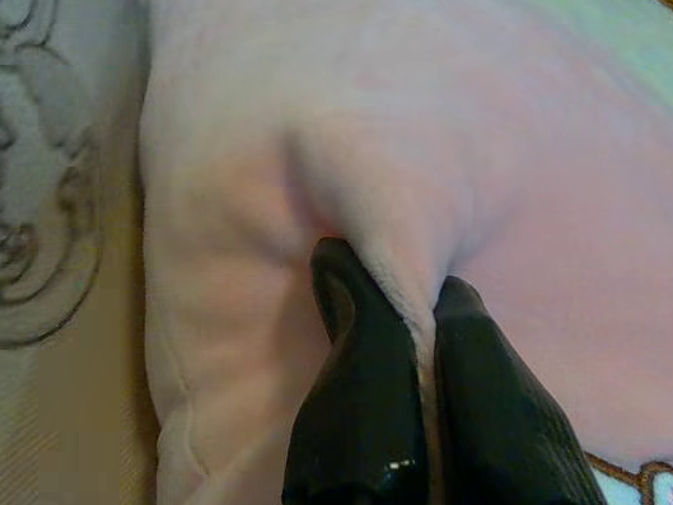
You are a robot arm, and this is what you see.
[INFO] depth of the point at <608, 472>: 9.9 centimetres
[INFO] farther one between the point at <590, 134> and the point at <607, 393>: The point at <590, 134>
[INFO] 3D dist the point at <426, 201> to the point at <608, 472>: 6.5 centimetres
